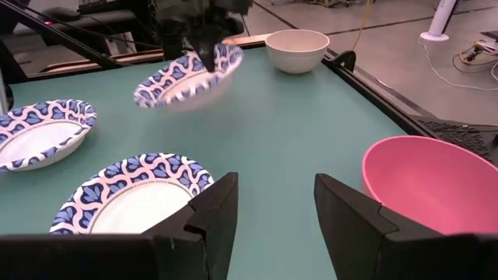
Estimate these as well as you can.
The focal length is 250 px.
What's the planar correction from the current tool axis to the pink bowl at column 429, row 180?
Right 21.7 centimeters, down 10.4 centimeters
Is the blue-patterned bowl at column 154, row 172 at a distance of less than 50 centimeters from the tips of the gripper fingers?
Yes
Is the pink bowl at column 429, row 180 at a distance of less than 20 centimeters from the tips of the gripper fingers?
No
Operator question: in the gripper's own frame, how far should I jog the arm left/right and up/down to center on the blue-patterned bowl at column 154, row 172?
Left 15.2 centimeters, down 11.0 centimeters
